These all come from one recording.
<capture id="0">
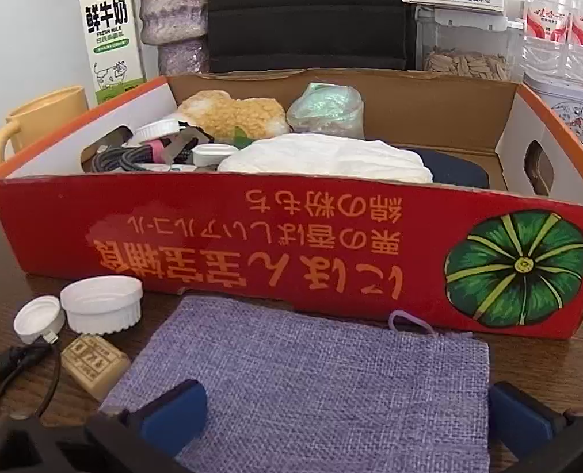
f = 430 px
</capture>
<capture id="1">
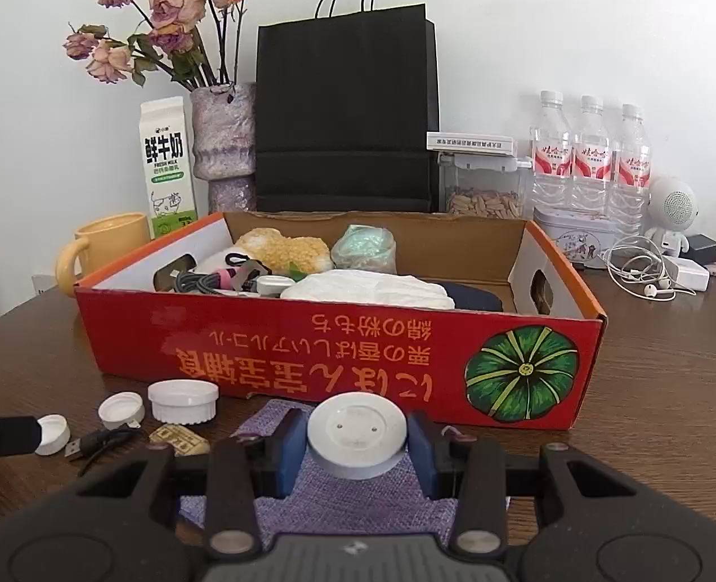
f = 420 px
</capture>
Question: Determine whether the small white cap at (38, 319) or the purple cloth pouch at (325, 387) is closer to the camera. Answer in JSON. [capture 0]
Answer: {"answer": "purple cloth pouch"}

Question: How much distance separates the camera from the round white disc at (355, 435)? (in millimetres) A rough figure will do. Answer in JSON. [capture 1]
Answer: {"answer_mm": 127}

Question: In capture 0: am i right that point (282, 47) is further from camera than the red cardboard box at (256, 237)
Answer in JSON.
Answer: {"answer": true}

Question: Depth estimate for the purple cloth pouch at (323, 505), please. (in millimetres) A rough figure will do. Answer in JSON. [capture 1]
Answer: {"answer_mm": 166}

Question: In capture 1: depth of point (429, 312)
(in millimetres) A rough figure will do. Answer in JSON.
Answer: {"answer_mm": 194}

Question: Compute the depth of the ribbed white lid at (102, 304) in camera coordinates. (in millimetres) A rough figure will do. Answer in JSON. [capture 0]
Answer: {"answer_mm": 177}

